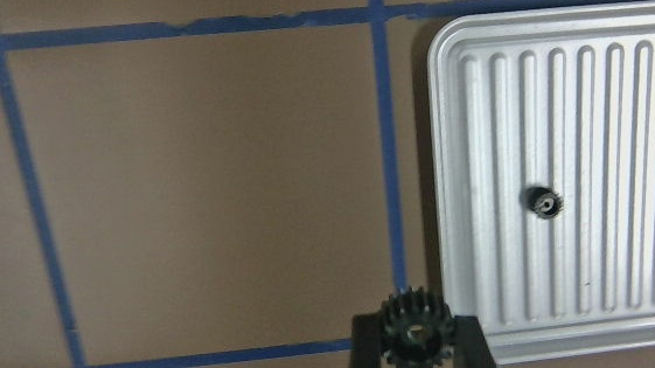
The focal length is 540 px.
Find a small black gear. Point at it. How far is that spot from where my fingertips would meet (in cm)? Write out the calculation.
Where the fingertips would meet: pixel (415, 351), depth ≈ 16.0 cm
Small black gear: pixel (416, 316), depth ≈ 14.8 cm
Ahead = object depth - fingertip depth = 14.8 - 16.0 = -1.2 cm
Right of the fingertips ≈ -0.1 cm
Down from the fingertips ≈ -1.4 cm
Total distance = √(ahead² + right² + down²) = √((-1.2)² + (-0.1)² + (-1.4)²) = 1.8 cm
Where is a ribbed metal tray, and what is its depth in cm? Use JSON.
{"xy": [587, 103], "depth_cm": 37.4}
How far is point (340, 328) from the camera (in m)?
0.406
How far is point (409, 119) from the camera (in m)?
0.368
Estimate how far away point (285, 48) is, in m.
0.349
